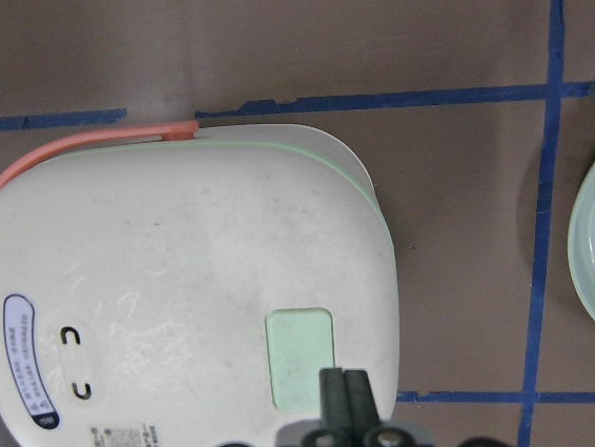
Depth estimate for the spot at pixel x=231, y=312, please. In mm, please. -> 187 millimeters
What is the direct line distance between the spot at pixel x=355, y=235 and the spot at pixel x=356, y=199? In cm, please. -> 1.5 centimeters
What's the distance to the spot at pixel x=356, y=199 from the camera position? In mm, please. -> 189 millimeters
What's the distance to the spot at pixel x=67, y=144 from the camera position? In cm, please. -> 21.7 centimeters
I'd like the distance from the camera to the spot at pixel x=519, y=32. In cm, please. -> 31.1 centimeters
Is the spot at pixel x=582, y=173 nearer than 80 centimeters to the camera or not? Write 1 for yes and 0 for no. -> 1
